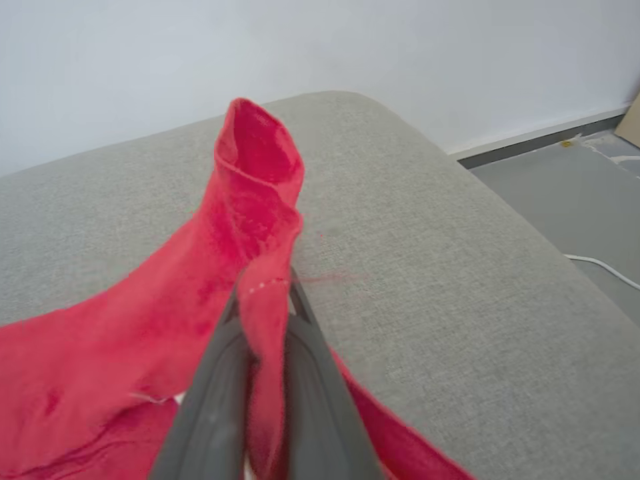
Operator: So which is further, the surface at (6, 245) or the surface at (339, 327)?
Robot: the surface at (6, 245)
Operator: Which of the surface at (401, 37) and the surface at (381, 256) is at the front, depth-wise?
Robot: the surface at (381, 256)
Operator: Estimate the camera's range to the surface at (355, 299).
Robot: 8.3 inches
Operator: If you stretched a string from the surface at (466, 316) straight to the surface at (539, 275), how long would it be?
Robot: 2.6 inches
Operator: How far does the surface at (401, 37) sit from the surface at (355, 299)?
Robot: 18.8 inches
Operator: Let me know the depth of the surface at (539, 275).
Robot: 9.0 inches
Operator: If I'm looking through this camera, how far away is the surface at (466, 316)?
Robot: 8.0 inches
Operator: Judging from the image, how far is the surface at (381, 256) from the surface at (339, 327)?
Robot: 2.6 inches
